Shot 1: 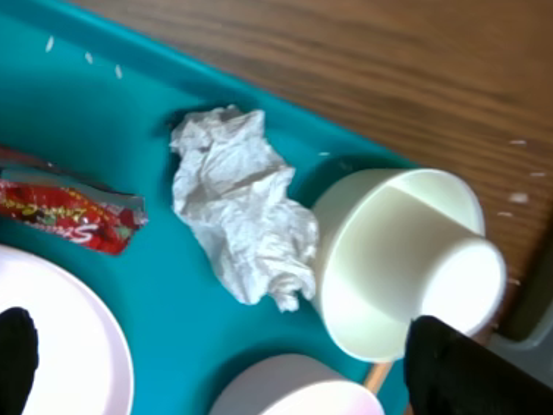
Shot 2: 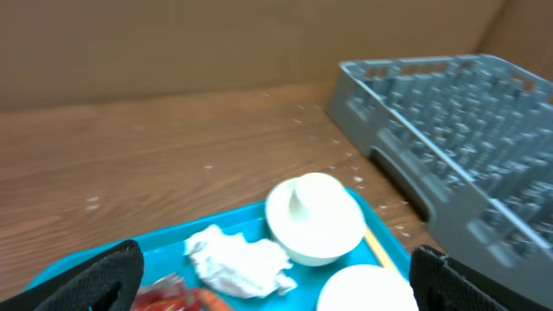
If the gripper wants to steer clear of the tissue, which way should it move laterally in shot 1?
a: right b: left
b
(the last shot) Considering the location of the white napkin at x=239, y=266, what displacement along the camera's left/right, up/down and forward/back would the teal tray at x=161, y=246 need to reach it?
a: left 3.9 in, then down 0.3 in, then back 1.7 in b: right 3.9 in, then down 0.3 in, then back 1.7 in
b
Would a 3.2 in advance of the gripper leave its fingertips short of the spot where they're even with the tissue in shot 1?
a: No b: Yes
b
